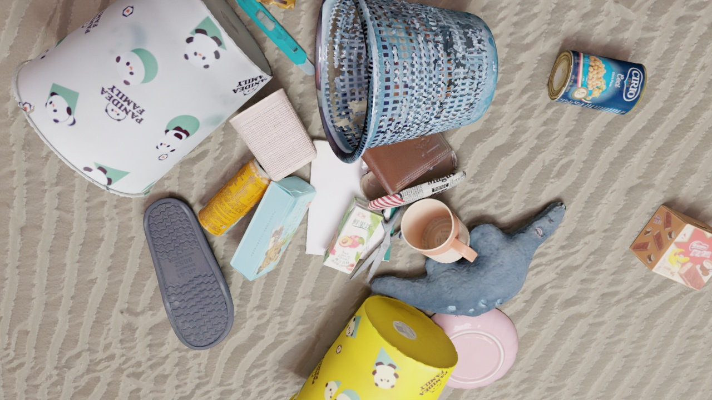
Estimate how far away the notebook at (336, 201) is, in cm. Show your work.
Edge pixels: (327, 141), (319, 255)
Real size parallel to the image plane ≈ 19.3 cm
Apparent size = sqrt((327 - 319)^2 + (255 - 141)^2) = 114 px
Focal length ≈ 510 px
Depth = focal length * real size / apparent size = 510 * 19.3 / 114 = 86.3 cm
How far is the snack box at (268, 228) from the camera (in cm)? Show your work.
Edge pixels: (299, 177), (246, 278)
Real size parallel to the image plane ≈ 18.7 cm
Apparent size = sqrt((299 - 246)^2 + (278 - 177)^2) = 114 px
Depth = focal length * real size / apparent size = 510 * 18.7 / 114 = 83.7 cm
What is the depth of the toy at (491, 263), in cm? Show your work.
Edge pixels: (378, 294), (561, 201)
Real size parallel to the image plane ≈ 34.7 cm
Apparent size = sqrt((561 - 378)^2 + (294 - 201)^2) = 205 px
Depth = focal length * real size / apparent size = 510 * 34.7 / 205 = 86.3 cm
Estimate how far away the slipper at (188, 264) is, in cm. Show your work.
Edge pixels: (163, 198), (213, 346)
Real size parallel to the image plane ≈ 27.3 cm
Apparent size = sqrt((213 - 163)^2 + (346 - 198)^2) = 156 px
Depth = focal length * real size / apparent size = 510 * 27.3 / 156 = 89.2 cm
